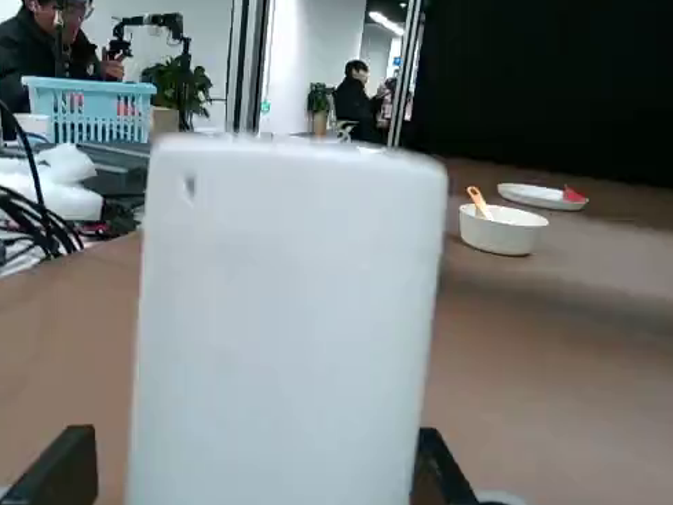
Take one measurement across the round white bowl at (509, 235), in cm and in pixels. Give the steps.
Physical size ~ 10.1 cm
Opposite edges: (460, 223), (537, 236)
Size in the image = sqrt((537 - 460)**2 + (236 - 223)**2) = 78 px
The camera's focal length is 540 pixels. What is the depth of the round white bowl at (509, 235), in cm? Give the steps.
Distance from the camera = focal length * physical size / size in the image = 540 * 10.1 / 78 = 69.9 cm
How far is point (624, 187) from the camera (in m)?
1.497
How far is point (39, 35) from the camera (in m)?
1.492
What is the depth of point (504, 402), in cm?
36.5
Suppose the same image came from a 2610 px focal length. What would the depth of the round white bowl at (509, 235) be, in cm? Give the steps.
Distance from the camera = focal length * physical size / size in the image = 2610 * 10.1 / 78 = 338.0 cm
